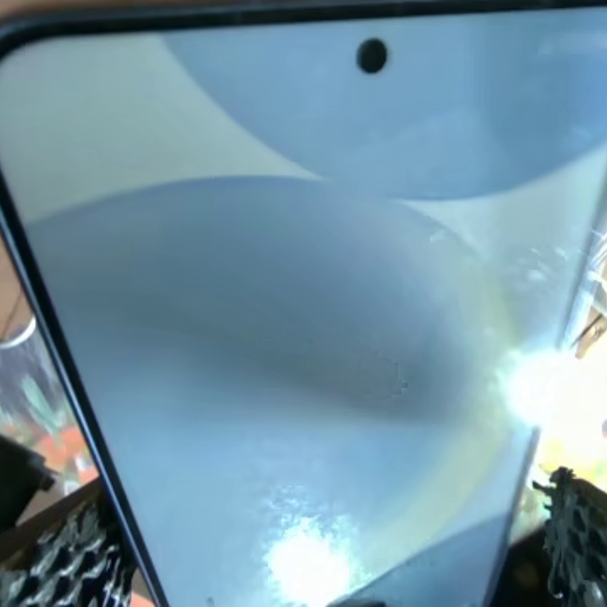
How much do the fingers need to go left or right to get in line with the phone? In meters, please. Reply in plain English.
Just about 0.005 meters to the left.
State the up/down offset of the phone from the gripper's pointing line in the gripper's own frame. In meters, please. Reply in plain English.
That's 0.057 meters up, gripper frame.
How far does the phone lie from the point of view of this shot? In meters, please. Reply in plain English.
0.064 meters, roughly.
